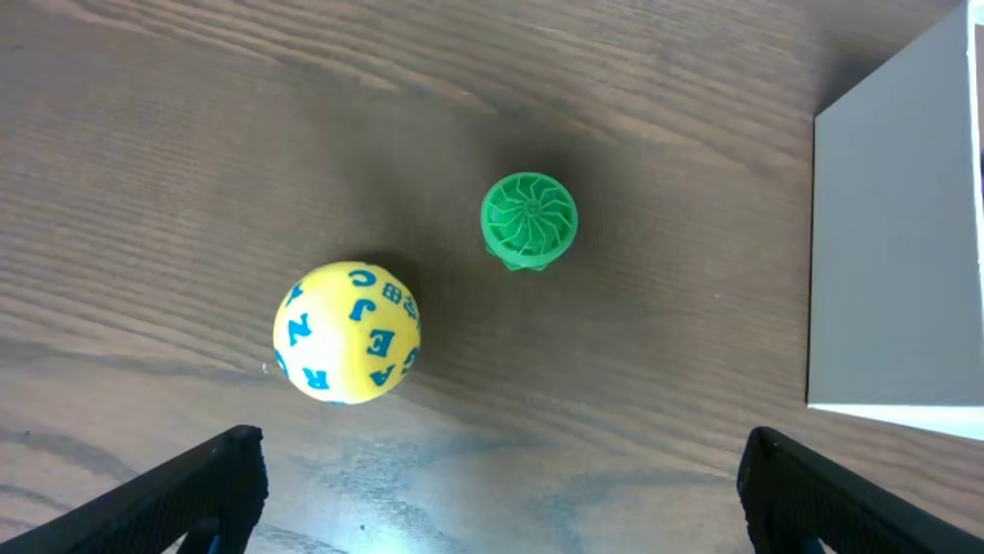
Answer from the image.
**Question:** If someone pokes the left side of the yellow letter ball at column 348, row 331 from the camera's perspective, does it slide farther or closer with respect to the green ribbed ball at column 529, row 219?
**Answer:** closer

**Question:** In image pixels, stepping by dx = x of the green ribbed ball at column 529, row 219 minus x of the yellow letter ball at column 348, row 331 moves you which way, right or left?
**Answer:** right

